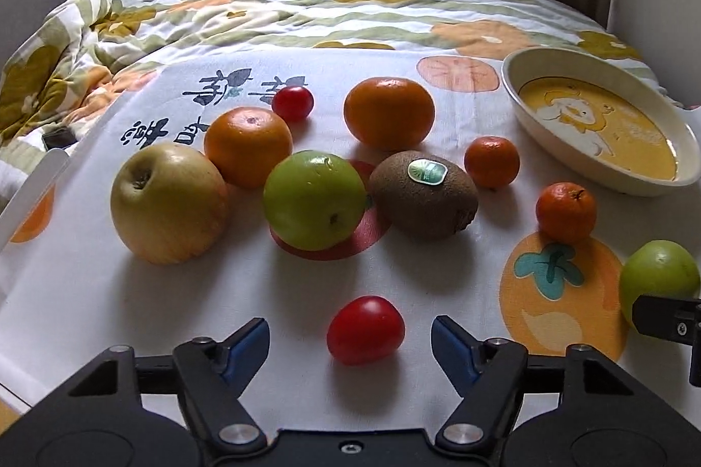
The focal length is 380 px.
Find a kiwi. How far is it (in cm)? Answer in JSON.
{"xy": [432, 206], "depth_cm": 19.2}
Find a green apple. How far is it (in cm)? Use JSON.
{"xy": [313, 199], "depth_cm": 18.4}
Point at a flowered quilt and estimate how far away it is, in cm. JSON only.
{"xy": [102, 45], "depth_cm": 81.2}
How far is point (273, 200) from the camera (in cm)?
18.8
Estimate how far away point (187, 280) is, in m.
0.206
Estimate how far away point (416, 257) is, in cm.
20.8
